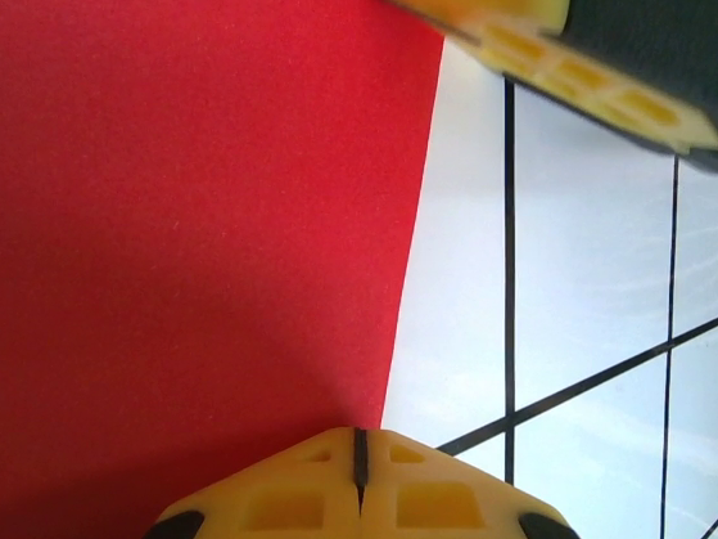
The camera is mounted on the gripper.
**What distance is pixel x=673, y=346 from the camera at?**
Roughly 192 mm.

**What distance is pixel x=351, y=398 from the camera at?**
Roughly 96 mm.

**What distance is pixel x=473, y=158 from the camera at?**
Roughly 113 mm.

